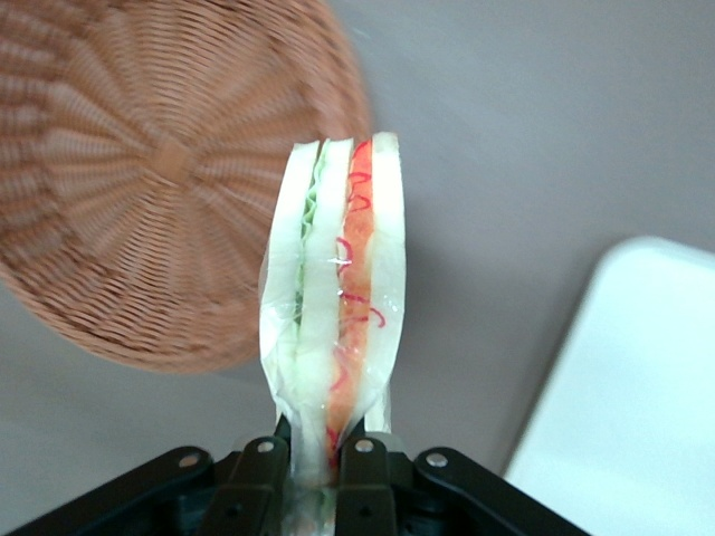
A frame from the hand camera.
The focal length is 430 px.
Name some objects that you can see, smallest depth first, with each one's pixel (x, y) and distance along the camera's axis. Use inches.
brown wicker basket: [145, 146]; 12.5 in
white tray: [619, 439]; 13.2 in

